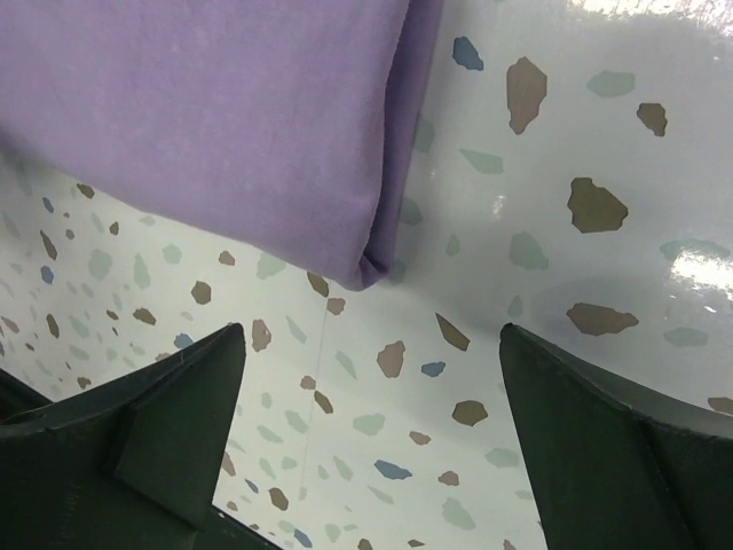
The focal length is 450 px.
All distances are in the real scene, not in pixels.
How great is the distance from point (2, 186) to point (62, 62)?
14.5 centimetres

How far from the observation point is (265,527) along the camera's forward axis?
0.300m

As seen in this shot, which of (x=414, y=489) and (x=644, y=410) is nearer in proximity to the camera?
(x=644, y=410)

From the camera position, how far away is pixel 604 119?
0.419 feet

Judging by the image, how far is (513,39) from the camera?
0.424 feet

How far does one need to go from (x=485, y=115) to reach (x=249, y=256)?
122 millimetres

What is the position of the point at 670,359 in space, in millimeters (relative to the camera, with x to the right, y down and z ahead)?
(96, 25, 145)

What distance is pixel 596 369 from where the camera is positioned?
0.338 ft

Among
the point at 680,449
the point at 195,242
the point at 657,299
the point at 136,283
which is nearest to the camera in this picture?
the point at 680,449

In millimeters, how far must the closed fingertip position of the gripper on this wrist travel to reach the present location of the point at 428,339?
41

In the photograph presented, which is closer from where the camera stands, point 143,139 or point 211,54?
point 211,54

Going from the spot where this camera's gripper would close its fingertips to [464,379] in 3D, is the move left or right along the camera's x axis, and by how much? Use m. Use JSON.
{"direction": "right", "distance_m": 0.037}

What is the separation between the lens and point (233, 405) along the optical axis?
0.136 m

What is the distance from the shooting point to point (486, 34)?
0.132 metres

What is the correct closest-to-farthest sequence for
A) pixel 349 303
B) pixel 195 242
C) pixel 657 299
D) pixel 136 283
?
1. pixel 657 299
2. pixel 349 303
3. pixel 195 242
4. pixel 136 283

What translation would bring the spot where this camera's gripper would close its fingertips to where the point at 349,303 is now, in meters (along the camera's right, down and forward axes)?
(-0.010, -0.009, 0.044)

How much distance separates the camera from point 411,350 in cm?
18.9

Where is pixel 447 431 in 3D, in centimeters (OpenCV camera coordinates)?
(3.2, 6.6, 19.8)

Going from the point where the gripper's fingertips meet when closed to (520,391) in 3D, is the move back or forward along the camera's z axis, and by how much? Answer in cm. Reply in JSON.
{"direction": "back", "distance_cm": 2.2}

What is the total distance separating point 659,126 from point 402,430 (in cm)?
15.6

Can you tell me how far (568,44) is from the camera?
124mm

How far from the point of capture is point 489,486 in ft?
0.656

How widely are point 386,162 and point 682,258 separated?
3.86 inches

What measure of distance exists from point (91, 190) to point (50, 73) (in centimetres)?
7.0

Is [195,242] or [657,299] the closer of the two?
[657,299]

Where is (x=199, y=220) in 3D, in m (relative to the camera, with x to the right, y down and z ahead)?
(-0.069, -0.024, 0.176)

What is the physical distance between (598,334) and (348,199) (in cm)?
9.6
